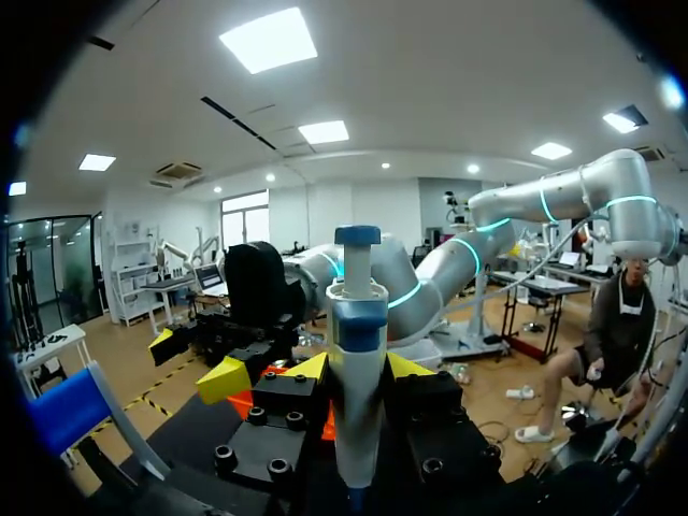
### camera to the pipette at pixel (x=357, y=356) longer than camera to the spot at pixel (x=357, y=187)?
No

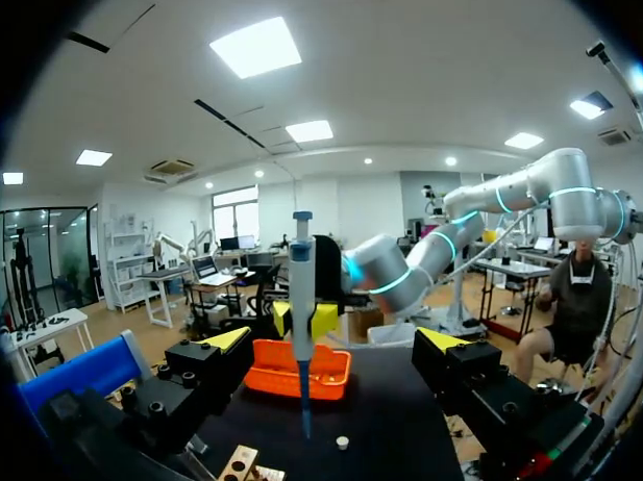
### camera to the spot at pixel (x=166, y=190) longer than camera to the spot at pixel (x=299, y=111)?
Yes

